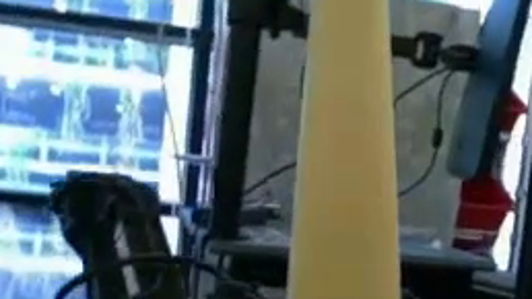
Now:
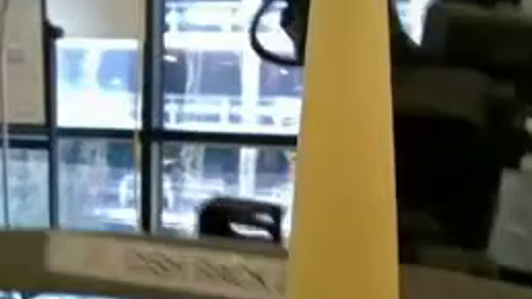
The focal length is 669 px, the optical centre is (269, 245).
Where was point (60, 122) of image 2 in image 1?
out of view
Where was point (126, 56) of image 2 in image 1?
out of view
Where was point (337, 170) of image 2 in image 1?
moved
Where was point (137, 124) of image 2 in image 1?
out of view
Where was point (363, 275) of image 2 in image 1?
moved
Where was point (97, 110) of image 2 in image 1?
out of view
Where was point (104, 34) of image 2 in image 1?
out of view
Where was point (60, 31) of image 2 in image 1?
out of view
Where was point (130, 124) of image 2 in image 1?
out of view
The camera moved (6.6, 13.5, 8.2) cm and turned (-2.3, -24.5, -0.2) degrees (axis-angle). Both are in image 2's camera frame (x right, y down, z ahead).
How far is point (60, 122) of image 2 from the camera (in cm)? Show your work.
Same point in image 1: out of view, so can't triangulate
Depth ≈ 323.5 cm
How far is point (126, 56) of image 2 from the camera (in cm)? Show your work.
Same point in image 1: out of view, so can't triangulate
Depth ≈ 314.2 cm
